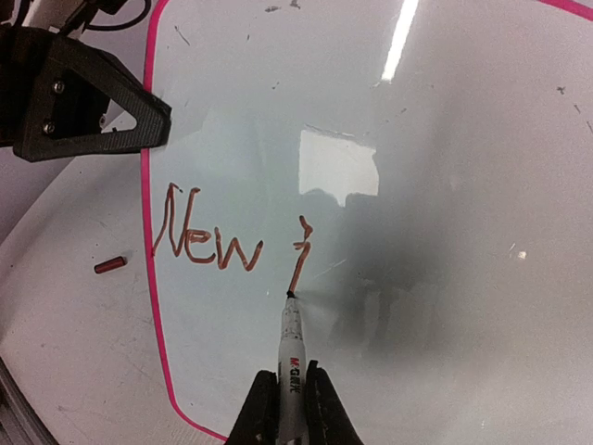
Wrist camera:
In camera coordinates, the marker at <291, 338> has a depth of 11.8 centimetres.
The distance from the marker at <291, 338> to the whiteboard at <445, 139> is 9.6 centimetres.
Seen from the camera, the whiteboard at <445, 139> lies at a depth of 10.7 centimetres.
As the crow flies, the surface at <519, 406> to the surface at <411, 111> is 16.3 centimetres.
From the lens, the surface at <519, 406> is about 12.4 centimetres away.
